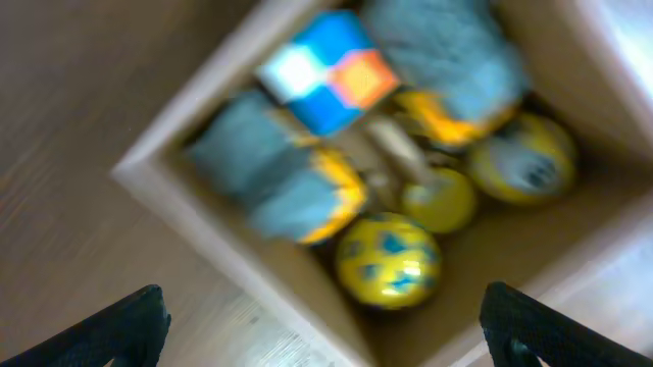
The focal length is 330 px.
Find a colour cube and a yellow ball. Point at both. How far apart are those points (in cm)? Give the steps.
Colour cube: at (328, 75), depth ≈ 18.1 cm
Yellow ball: at (389, 260), depth ≈ 19.9 cm
Gap in the image plane ≈ 11.1 cm
Depth gap = 19.9 - 18.1 = 1.8 cm
Total distance = √(gap in the image plane² + depth gap²) = √(11.1² + 1.8²) = 11.2 cm
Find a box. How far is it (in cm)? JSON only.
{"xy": [547, 248], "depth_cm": 18.3}
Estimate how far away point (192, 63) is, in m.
0.228
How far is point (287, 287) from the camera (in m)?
0.173
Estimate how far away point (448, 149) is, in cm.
22.8
